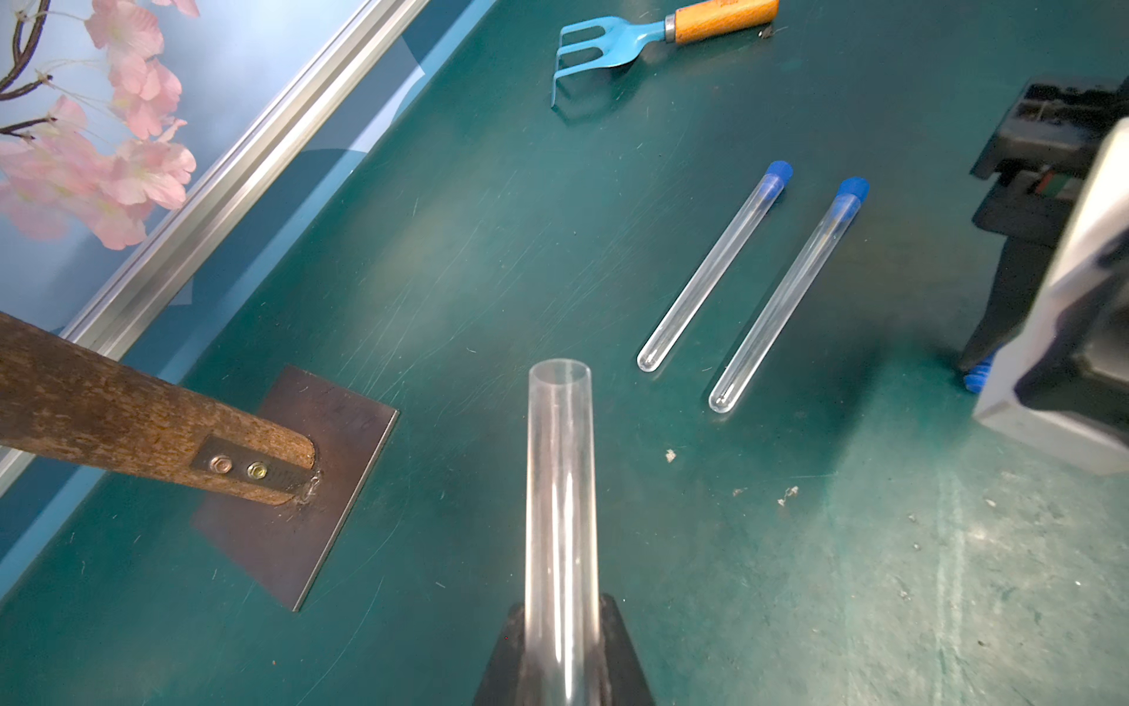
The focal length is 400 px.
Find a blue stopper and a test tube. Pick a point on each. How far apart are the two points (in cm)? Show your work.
Blue stopper: at (856, 185), depth ≈ 23.8 cm
Test tube: at (813, 256), depth ≈ 23.8 cm
Gap in the image plane ≈ 4.8 cm
Depth gap = 23.8 − 23.8 = 0.0 cm
Distance = √(gap in the image plane² + depth gap²) = √(4.8² + 0.0²) = 4.8 cm
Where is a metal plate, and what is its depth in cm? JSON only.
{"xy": [276, 540], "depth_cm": 27.9}
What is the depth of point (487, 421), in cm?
26.5
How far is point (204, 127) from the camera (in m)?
0.342
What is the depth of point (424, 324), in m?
0.314
